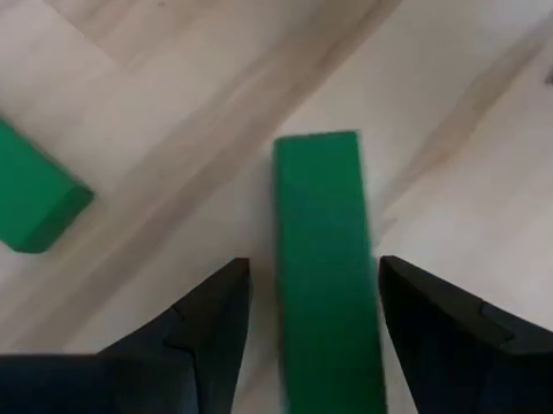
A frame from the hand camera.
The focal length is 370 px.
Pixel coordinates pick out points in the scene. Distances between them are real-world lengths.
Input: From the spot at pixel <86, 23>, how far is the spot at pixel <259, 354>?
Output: 112 mm.
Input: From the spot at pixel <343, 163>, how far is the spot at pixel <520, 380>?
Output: 60 mm.
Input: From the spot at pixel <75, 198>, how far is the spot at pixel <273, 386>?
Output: 73 mm.
